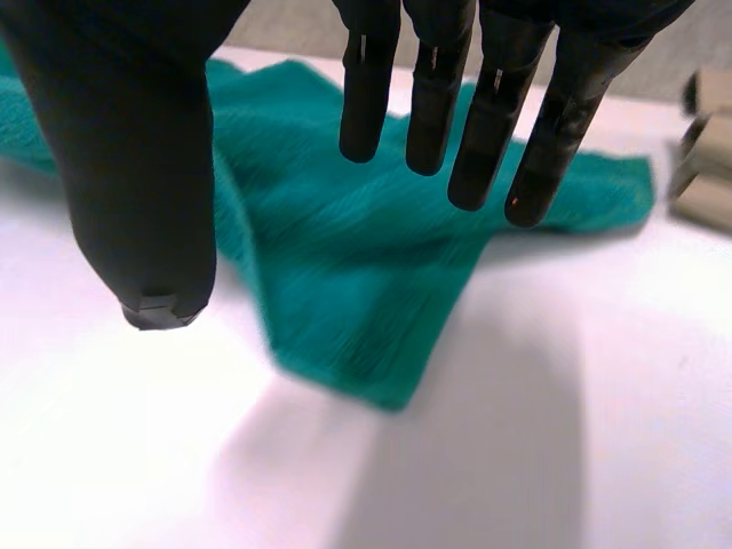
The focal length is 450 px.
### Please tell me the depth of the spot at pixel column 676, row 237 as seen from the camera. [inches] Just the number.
11.3

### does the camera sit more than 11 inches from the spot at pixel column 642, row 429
no

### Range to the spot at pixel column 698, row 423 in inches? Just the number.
6.7

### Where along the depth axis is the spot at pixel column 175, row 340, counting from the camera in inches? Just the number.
7.6

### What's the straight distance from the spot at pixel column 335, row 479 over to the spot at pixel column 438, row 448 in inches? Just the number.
1.5

